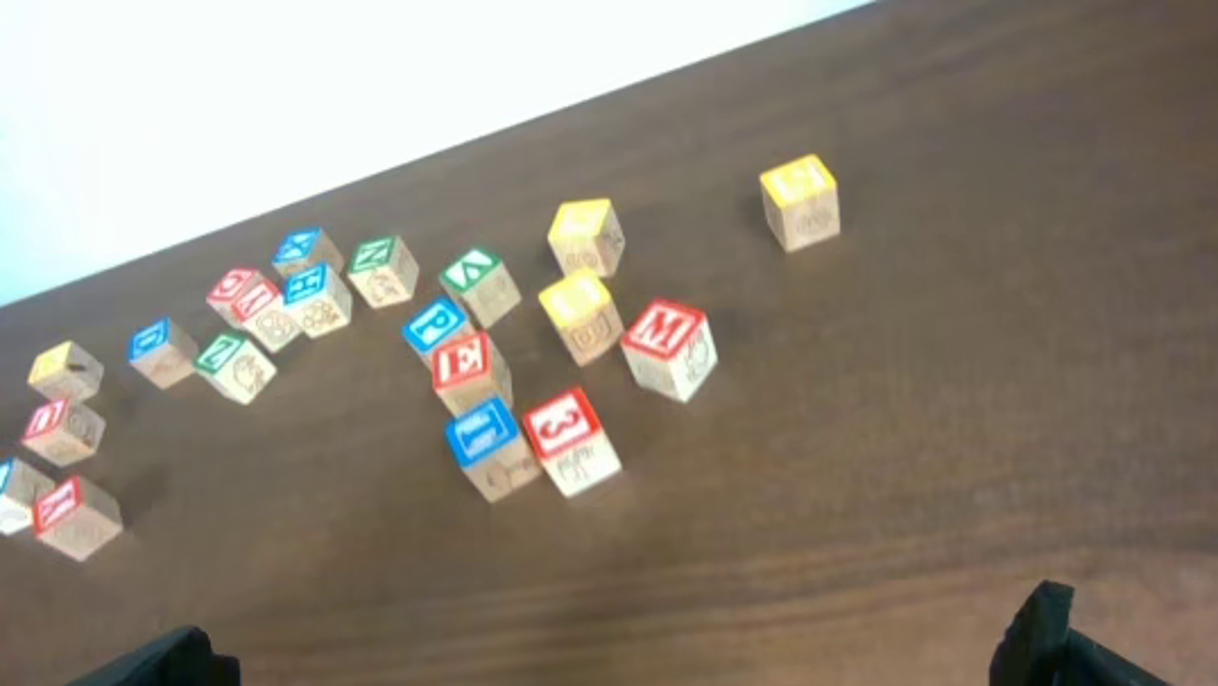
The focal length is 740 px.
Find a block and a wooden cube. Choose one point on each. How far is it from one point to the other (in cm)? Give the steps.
Block: pixel (800, 184), depth ≈ 36.7 cm
Wooden cube: pixel (578, 304), depth ≈ 36.7 cm
Offset across the image ≈ 12.6 cm
Depth offset = 36.7 − 36.7 = 0.0 cm
Total distance = √(offset across the image² + depth offset²) = √(12.6² + 0.0²) = 12.6 cm
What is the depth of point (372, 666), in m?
0.316
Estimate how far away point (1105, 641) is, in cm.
23.2
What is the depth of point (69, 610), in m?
0.400
